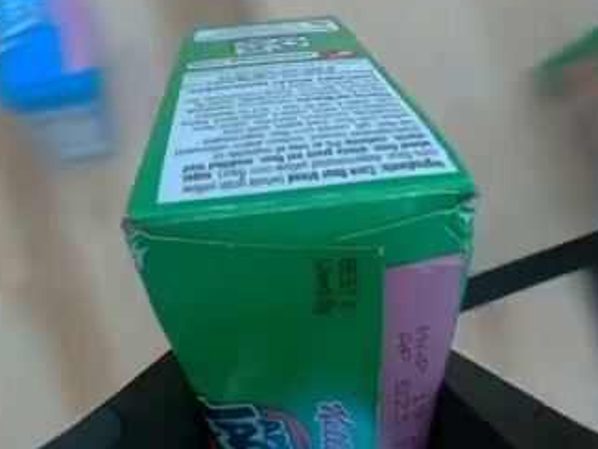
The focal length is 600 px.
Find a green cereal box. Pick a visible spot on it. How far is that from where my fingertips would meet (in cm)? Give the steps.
Where the fingertips would meet: pixel (303, 356), depth ≈ 10.9 cm
Green cereal box: pixel (298, 226), depth ≈ 7.0 cm
Ahead = object depth − fingertip depth = 7.0 − 10.9 = -3.9 cm
Right of the fingertips ≈ -0.4 cm
Down from the fingertips ≈ -2.2 cm
Distance = √(ahead² + right² + down²) = √((-3.9)² + (-0.4)² + (-2.2)²) = 4.5 cm
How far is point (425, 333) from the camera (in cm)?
7.8
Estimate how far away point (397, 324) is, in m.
0.077
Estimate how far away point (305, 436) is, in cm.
8.8
